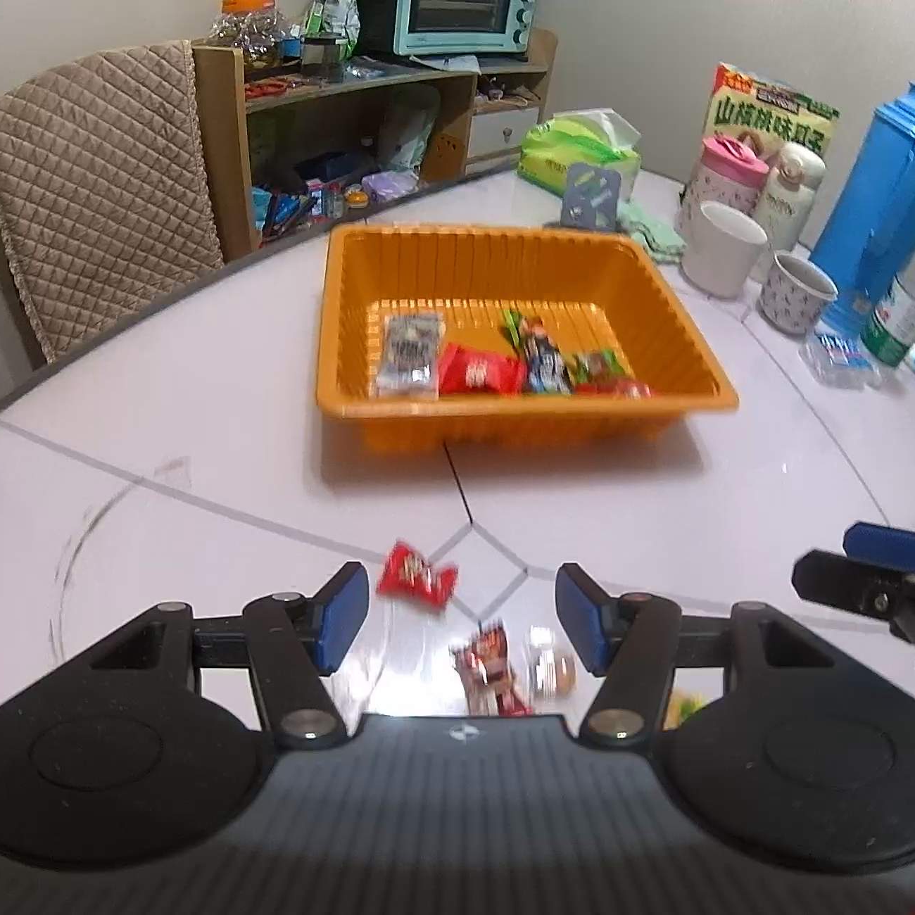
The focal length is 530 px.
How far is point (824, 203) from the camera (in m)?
0.88
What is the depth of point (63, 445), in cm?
31.7
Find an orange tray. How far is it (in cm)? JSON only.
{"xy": [595, 291], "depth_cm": 46.8}
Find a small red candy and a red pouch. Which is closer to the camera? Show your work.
Small red candy: at (407, 576), depth ≈ 27.9 cm
Red pouch: at (467, 369), depth ≈ 37.0 cm
Compare the depths: 27.9 < 37.0
Closer to the camera: small red candy
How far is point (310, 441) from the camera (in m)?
0.35
